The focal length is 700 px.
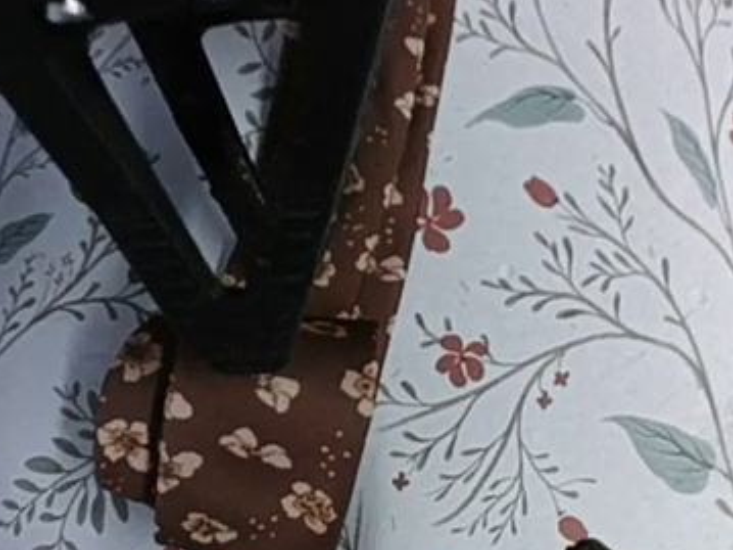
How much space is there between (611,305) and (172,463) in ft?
0.360

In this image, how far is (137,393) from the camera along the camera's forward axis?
131mm

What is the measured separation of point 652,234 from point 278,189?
11.3 centimetres

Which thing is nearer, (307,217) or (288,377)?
(307,217)

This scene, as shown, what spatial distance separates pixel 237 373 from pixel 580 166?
0.108 m

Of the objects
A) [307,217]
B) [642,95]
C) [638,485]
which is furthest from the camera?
[642,95]

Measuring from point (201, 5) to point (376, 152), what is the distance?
0.090 meters

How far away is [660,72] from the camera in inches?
7.07

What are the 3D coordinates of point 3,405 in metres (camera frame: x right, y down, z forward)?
(-0.098, 0.037, 0.170)

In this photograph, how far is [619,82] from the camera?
180 millimetres

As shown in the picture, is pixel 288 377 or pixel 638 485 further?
pixel 638 485

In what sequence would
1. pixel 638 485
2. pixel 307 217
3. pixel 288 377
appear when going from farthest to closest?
pixel 638 485, pixel 288 377, pixel 307 217

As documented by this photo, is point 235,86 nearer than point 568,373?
No

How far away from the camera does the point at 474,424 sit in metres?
0.164

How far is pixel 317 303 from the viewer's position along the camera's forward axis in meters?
0.162

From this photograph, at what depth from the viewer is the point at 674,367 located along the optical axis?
0.536ft

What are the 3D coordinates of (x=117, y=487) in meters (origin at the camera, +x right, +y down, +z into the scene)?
(-0.052, 0.046, 0.137)

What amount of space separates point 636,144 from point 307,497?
0.402 feet

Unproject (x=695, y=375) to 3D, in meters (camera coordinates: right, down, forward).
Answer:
(0.083, 0.026, 0.163)

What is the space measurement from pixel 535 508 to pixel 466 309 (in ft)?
0.168

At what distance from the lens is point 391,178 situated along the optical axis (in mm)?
167

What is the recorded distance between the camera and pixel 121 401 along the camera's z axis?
0.131 metres

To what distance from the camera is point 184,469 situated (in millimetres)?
126
